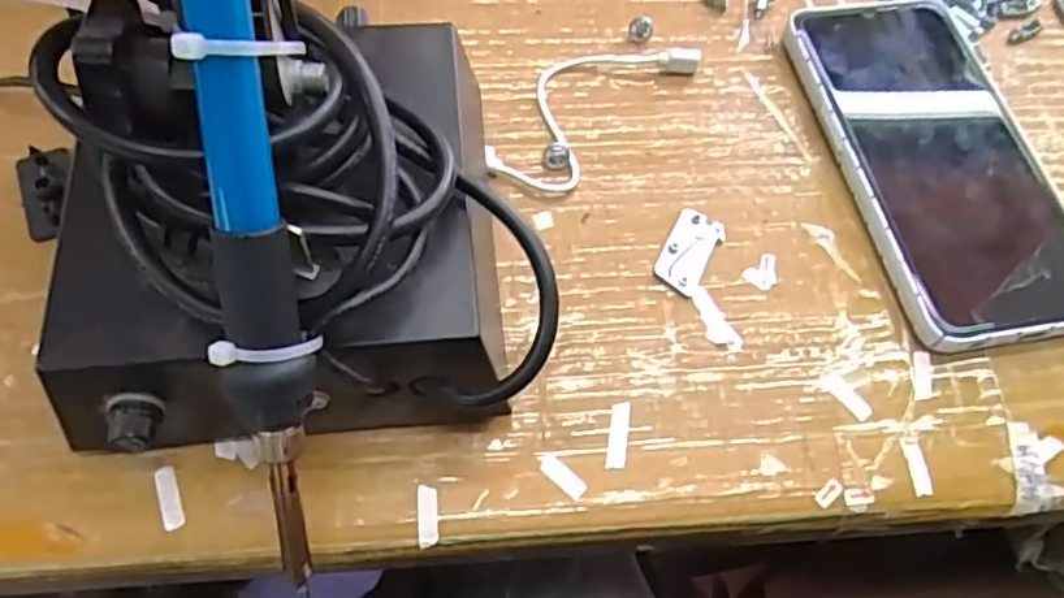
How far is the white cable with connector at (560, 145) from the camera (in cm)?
31.9
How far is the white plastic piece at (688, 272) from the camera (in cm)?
28.4
